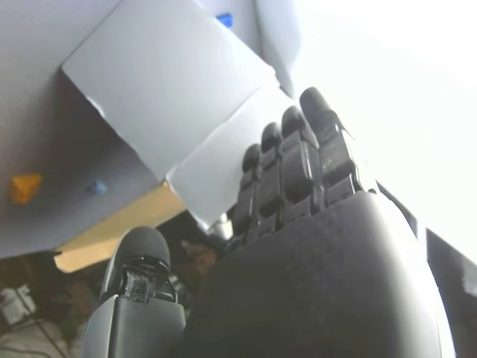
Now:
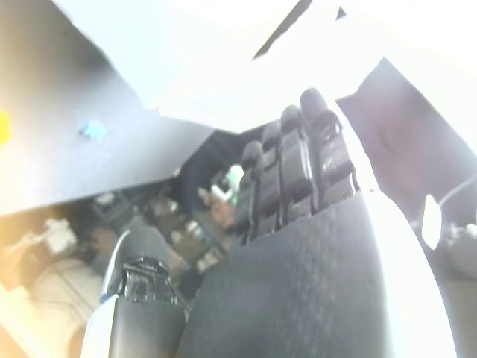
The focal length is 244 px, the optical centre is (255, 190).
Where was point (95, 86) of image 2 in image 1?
[108, 156]
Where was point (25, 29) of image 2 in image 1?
[71, 122]
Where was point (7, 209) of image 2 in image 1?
[13, 252]
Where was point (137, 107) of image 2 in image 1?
[136, 170]
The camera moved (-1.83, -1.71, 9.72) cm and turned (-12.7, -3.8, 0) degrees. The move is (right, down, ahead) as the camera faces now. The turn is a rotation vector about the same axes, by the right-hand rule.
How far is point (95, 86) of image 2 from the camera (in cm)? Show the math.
Same point in image 1: (108, 156)
Lens distortion: small
Without the rotation = (108, 156) rotated by (12.7, 3.8, 0) degrees = (122, 101)
Shift in x = 122 − 95 = 27 px
Pixels from centre = 122 − 255 = -133 px
Depth = (focal length × move right − pixels from centre × move ahead) ÷ shift = (244 × (-1.83) − (-133) × 9.72) ÷ 27 = (-446.52 − (-1292.76)) ÷ 27 = 846.24 ÷ 27 = 31.3 cm
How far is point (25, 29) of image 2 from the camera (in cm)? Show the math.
Same point in image 1: (71, 122)
Lens distortion: too large to triangulate
Depth ≈ 19.9 cm
